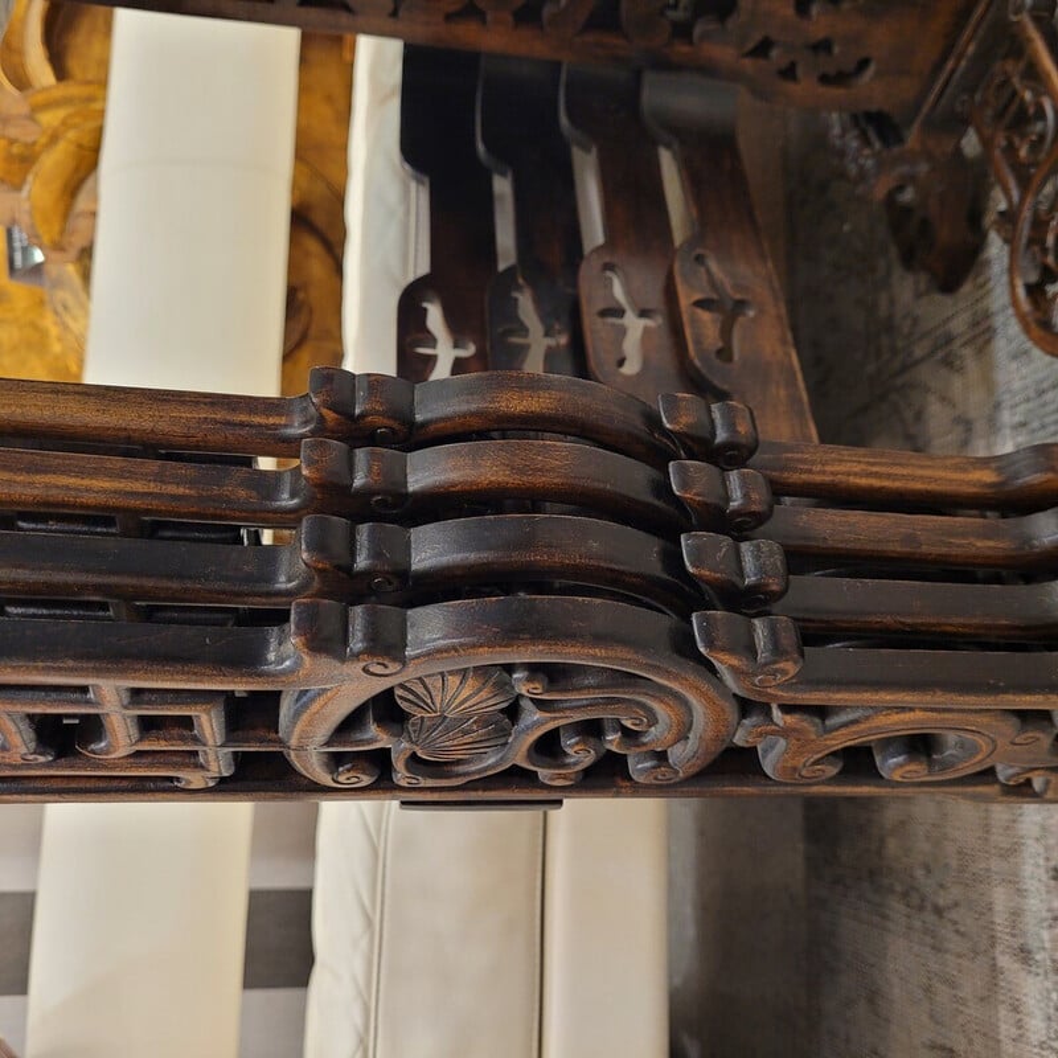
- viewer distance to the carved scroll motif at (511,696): 767 millimetres
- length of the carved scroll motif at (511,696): 200 millimetres
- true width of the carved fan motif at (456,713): 50 millimetres
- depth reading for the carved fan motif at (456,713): 776 millimetres
